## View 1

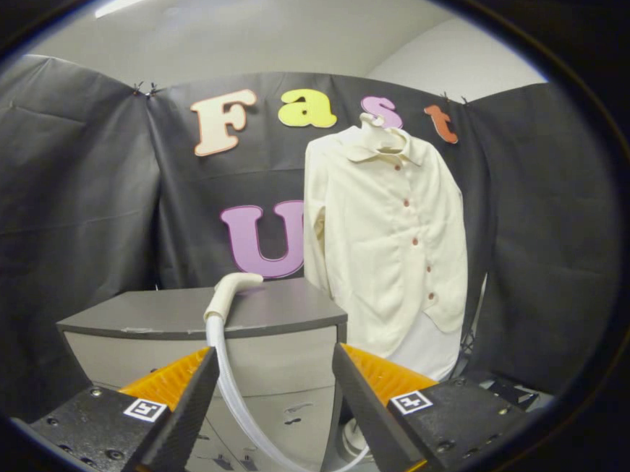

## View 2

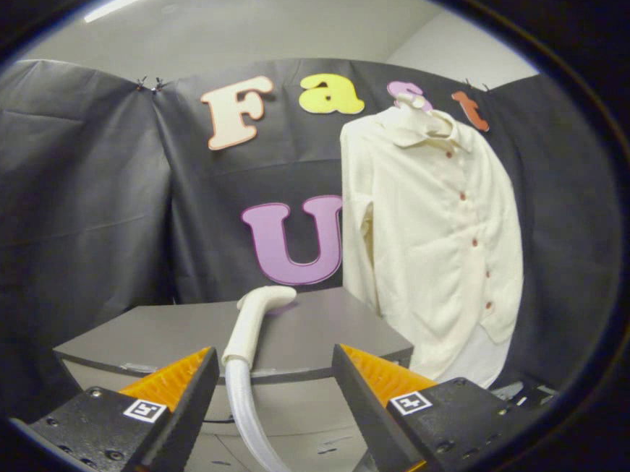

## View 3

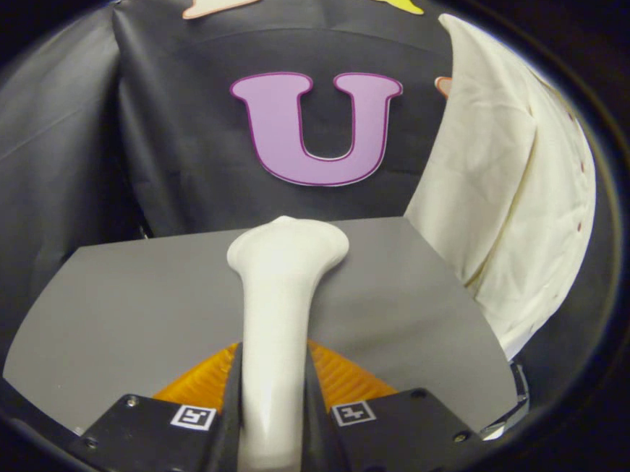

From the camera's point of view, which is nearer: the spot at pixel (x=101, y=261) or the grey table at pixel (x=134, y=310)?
The grey table at pixel (x=134, y=310).
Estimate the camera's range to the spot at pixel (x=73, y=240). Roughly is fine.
Roughly 0.24 metres.
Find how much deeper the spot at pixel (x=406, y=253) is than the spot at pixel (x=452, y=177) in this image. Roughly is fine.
Roughly 0.05 metres.
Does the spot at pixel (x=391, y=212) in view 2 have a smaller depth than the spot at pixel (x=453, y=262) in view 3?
No.
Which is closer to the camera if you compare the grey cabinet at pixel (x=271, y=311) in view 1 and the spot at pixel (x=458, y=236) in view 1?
The grey cabinet at pixel (x=271, y=311) in view 1.
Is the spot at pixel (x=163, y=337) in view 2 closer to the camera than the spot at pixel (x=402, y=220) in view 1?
Yes.
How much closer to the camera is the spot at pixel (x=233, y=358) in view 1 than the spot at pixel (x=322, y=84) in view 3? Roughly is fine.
0.09 metres.
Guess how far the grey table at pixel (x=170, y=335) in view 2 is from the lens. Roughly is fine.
Roughly 0.28 metres.
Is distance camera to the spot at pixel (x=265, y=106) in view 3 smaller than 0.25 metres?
No.
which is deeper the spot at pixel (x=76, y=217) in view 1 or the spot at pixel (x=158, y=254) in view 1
The spot at pixel (x=158, y=254) in view 1.
